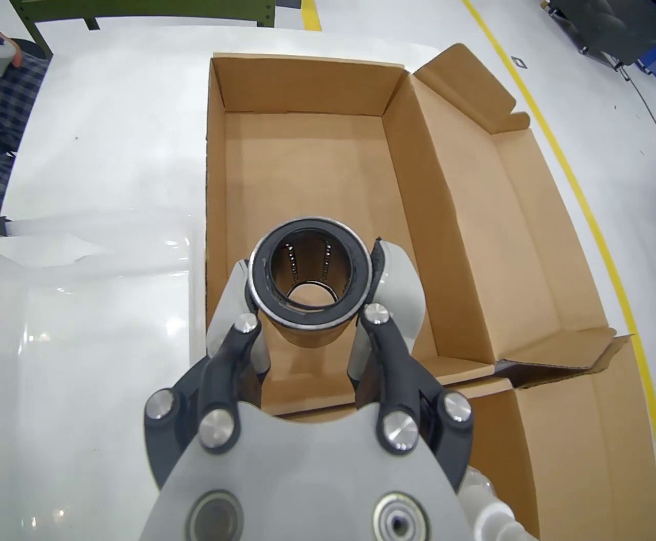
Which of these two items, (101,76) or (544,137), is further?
(544,137)

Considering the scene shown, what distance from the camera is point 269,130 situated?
293 mm

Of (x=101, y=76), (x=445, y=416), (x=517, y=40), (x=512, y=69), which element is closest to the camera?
(x=445, y=416)

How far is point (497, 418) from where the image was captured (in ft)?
0.631

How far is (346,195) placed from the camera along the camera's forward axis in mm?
282

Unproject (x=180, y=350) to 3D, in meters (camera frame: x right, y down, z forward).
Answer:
(-0.122, 0.079, 0.218)

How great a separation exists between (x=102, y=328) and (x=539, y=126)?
7.291ft

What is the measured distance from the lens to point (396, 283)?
10.0 centimetres

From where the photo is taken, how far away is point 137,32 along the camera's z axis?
318 mm

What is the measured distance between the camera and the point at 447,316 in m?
0.230

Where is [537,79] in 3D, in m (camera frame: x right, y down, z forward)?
(1.669, -1.368, 1.632)

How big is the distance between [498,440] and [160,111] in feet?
1.596

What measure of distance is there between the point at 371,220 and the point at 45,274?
1.070 feet

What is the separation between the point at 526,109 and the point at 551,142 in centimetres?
27.4

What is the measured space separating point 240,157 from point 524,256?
14.20 inches

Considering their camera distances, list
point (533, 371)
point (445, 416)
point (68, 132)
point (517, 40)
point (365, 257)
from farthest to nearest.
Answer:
point (517, 40)
point (68, 132)
point (533, 371)
point (365, 257)
point (445, 416)

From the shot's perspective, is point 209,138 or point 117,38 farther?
point 117,38

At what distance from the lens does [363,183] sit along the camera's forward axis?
0.291 meters

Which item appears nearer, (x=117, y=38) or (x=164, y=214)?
(x=164, y=214)

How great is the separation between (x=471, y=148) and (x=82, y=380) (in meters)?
0.469

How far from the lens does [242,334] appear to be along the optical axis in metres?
0.086

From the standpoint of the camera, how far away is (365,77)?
10.61 inches

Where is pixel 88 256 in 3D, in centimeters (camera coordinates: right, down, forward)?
(-21.7, -0.5, 22.8)
